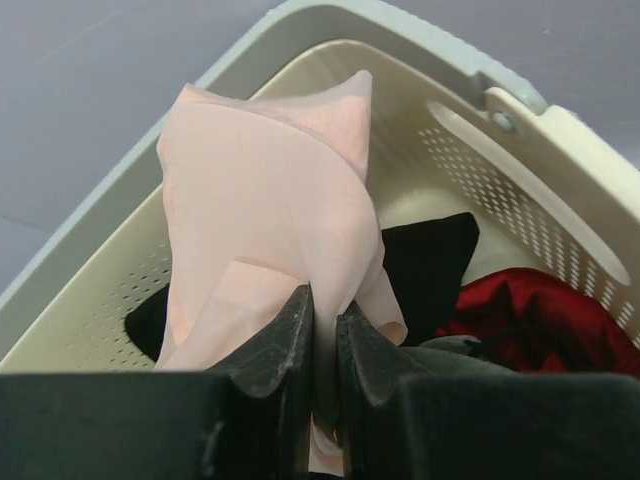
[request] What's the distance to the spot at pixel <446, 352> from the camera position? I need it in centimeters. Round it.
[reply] 22 centimeters
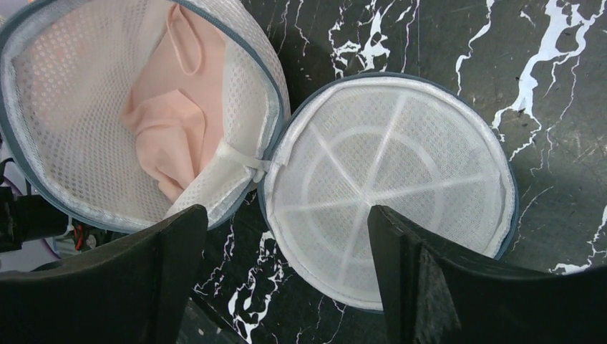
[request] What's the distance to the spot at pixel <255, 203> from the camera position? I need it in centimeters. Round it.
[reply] 28 centimeters
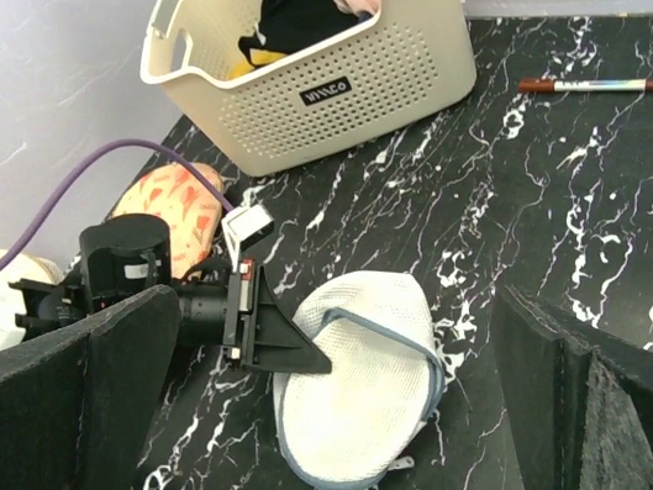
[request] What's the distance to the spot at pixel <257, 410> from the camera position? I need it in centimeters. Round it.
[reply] 54 centimeters
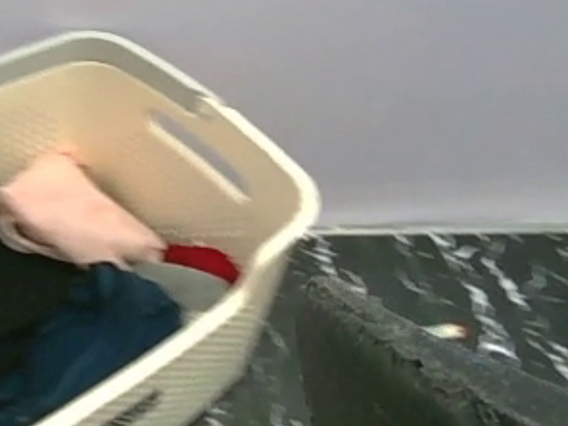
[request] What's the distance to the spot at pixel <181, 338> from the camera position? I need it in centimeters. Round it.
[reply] 51 centimeters
